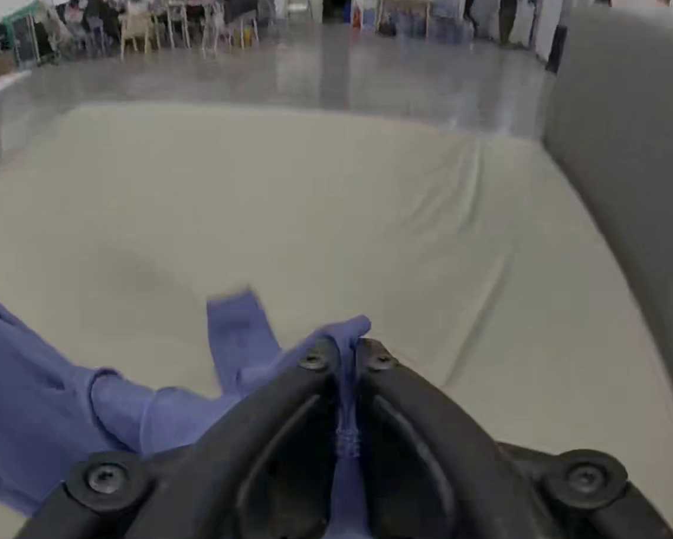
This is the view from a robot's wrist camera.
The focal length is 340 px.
Query: Compare the depth of pixel (x=483, y=355) and pixel (x=167, y=51). Which is farther?
Result: pixel (x=167, y=51)
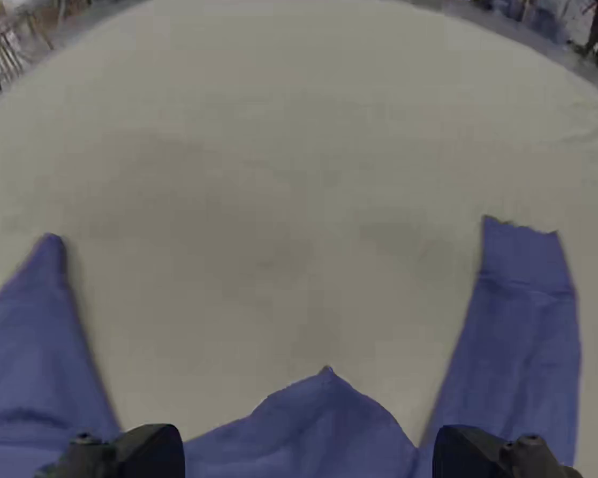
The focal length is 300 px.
Query: Compare the depth of pixel (x=357, y=156) and pixel (x=144, y=242). Which is farther?
Result: pixel (x=357, y=156)
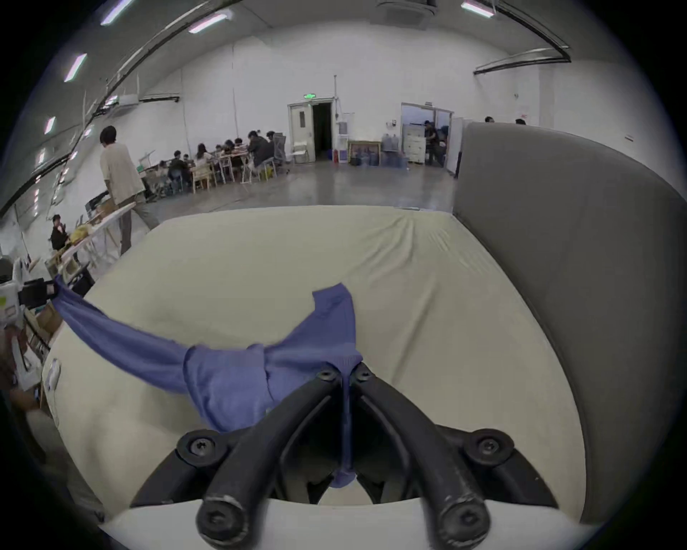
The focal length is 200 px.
Query: Compare the depth of pixel (x=296, y=279) and pixel (x=276, y=368). Which is farther?
Result: pixel (x=296, y=279)
